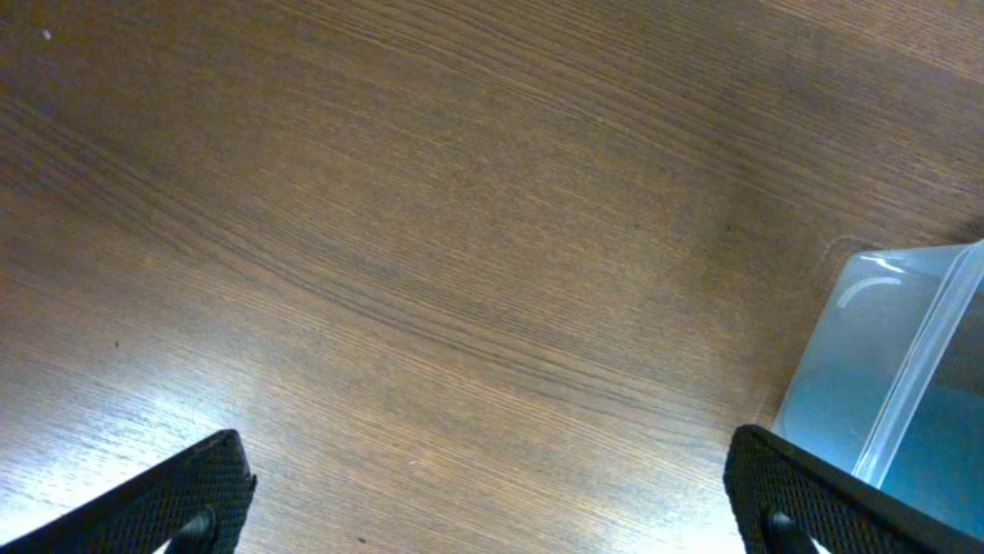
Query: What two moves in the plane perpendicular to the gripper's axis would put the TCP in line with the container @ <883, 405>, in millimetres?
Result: Shift 165 mm right and 67 mm down.
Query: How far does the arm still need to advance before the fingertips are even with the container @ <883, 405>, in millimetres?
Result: 93 mm in the pointing direction.
